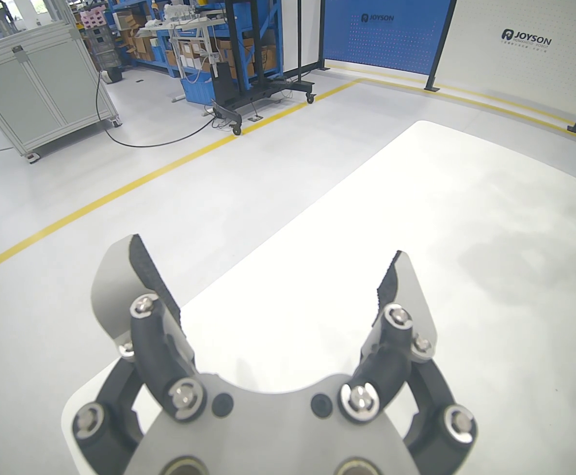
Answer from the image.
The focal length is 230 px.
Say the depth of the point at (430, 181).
50.4 centimeters
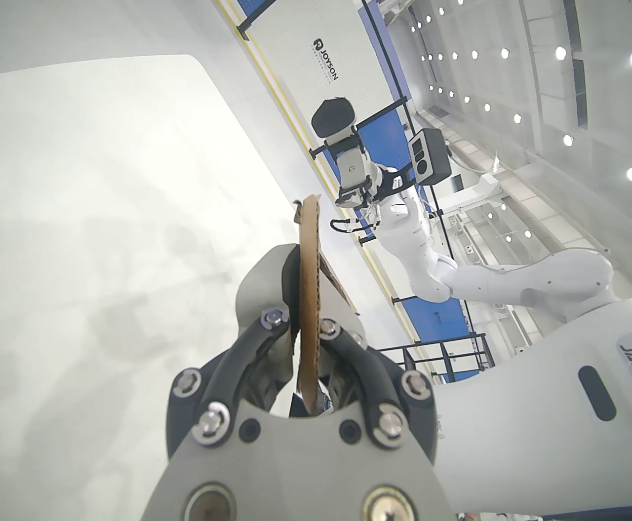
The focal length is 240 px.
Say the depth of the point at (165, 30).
132.0 centimeters
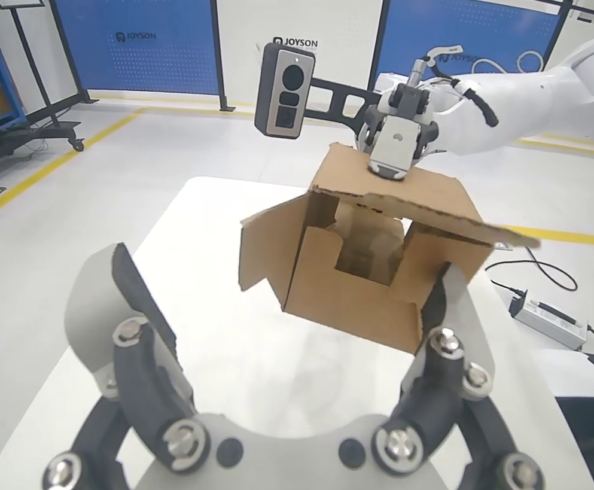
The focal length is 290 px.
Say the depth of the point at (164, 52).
263.9 centimeters
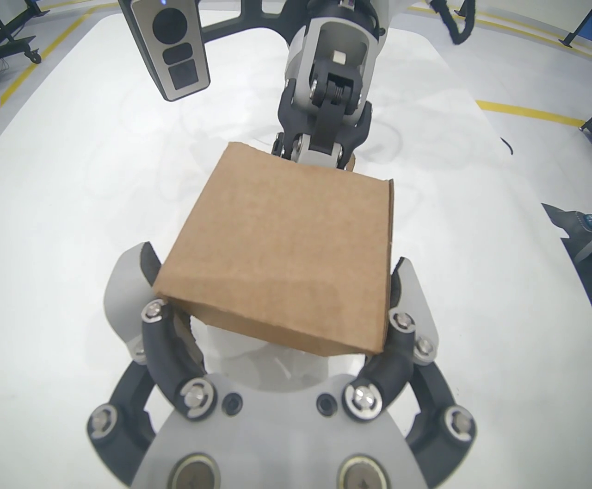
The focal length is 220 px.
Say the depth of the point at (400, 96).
27.9 centimeters
